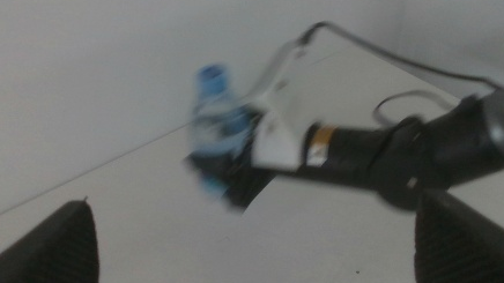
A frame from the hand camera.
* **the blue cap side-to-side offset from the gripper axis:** 3.0 cm to the left.
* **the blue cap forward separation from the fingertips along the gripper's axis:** 39.1 cm.
